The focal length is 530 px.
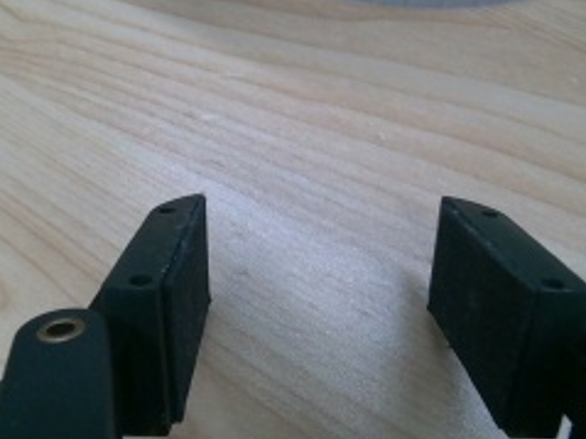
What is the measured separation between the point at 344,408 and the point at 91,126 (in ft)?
0.296

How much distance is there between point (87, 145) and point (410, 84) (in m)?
0.084

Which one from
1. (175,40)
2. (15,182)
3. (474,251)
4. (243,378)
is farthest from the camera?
(175,40)

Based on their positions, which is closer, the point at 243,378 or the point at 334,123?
the point at 243,378

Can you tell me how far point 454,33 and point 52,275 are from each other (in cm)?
12.2

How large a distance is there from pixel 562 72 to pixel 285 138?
0.254ft

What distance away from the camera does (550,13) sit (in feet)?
0.509

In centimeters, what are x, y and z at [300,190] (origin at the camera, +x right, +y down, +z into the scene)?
(0.2, -0.7, 12.5)

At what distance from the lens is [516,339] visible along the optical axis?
71 millimetres

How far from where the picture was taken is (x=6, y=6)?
0.506ft

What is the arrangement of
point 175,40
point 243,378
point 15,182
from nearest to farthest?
point 243,378 → point 15,182 → point 175,40

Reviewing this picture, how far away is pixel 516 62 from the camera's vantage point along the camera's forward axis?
14.5cm

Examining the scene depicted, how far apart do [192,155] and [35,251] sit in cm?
4.2

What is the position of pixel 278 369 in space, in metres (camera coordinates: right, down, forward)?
(-0.003, 0.029, 0.105)

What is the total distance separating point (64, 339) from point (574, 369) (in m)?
0.064

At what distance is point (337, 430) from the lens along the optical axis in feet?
0.326

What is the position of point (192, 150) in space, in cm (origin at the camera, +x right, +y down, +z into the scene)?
(-2.5, -1.7, 13.0)

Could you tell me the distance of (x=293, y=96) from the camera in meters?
0.138

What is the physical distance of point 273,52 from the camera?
0.146 metres

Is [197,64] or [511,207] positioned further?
[197,64]

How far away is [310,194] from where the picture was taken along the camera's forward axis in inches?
4.88

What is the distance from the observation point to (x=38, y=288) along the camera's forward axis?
0.112 m

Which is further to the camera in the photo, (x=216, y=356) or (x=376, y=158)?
(x=376, y=158)
